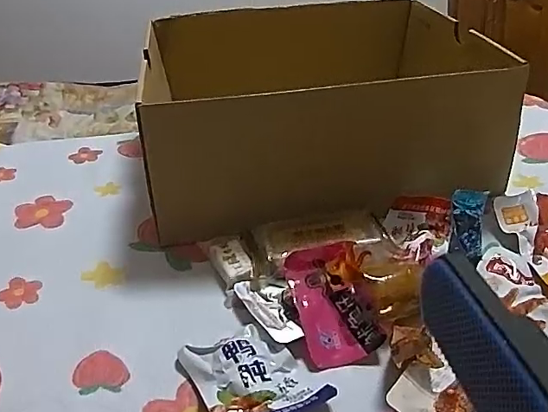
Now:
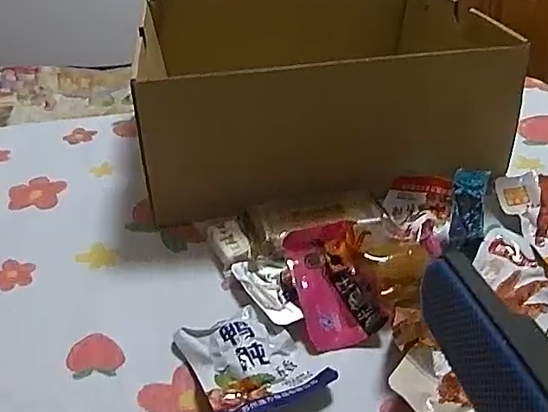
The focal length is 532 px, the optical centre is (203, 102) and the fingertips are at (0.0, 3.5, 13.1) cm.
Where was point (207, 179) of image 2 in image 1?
[211, 199]
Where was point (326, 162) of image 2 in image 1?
[327, 182]
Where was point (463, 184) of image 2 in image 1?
[462, 204]
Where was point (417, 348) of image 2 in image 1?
[415, 365]
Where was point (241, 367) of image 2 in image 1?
[243, 384]
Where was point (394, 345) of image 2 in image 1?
[392, 363]
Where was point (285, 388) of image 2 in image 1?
[286, 404]
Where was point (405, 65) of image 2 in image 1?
[406, 87]
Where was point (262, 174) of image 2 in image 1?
[265, 193]
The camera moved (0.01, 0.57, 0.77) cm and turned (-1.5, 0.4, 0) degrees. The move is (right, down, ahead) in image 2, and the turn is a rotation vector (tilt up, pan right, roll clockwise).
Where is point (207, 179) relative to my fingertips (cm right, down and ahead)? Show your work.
Match in image 1: (211, 199)
Lens distortion: small
With the camera's turn undone = (211, 199) rotated by (1.5, -0.4, 0) degrees = (207, 185)
Parallax in y = 185 - 179 = 6 px, too small to triangulate
Depth ≈ 38.2 cm
Right of the camera = (x - centre x) · depth / focal length = (207 - 203) · 38.2 / 532 = 0.3 cm
Down from the camera = (y - centre y) · depth / focal length = (179 - 102) · 38.2 / 532 = 5.5 cm
Offset = (right, down, depth) - fingertips = (0.3, 5.5, 38.2) - (0.0, 3.5, 13.1) = (0.3, 2.0, 25.1) cm
Between the fingers? no
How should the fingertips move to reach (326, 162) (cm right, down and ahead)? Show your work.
Match in image 1: (327, 182)
Lens distortion: small
With the camera's turn undone = (327, 182) rotated by (1.5, -0.4, 0) degrees = (323, 168)
Parallax in y = 168 - 162 = 6 px, too small to triangulate
Depth ≈ 38.1 cm
Right of the camera ≈ 9.0 cm
Down from the camera ≈ 4.4 cm
Offset = (right, down, depth) - fingertips = (9.0, 4.4, 38.1) - (0.0, 3.5, 13.1) = (9.0, 0.9, 25.0) cm
Between the fingers? no
